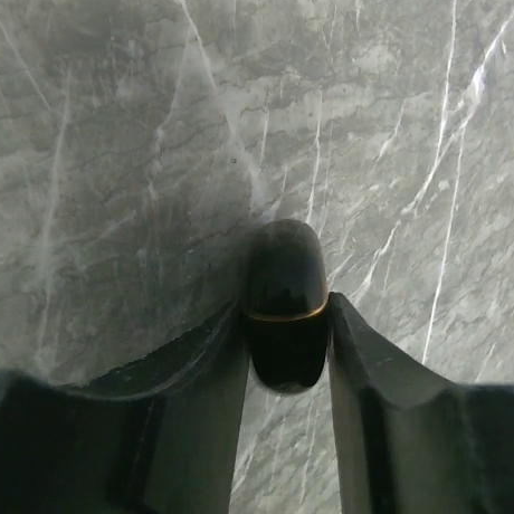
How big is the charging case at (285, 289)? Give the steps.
Physical size ≈ 5.2 cm
Edge pixels: (285, 219), (285, 393)
Size in pixels = 393 - 219 = 174 px
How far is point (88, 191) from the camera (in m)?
0.114
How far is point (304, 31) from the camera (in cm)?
14.8
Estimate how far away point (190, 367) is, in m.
0.083
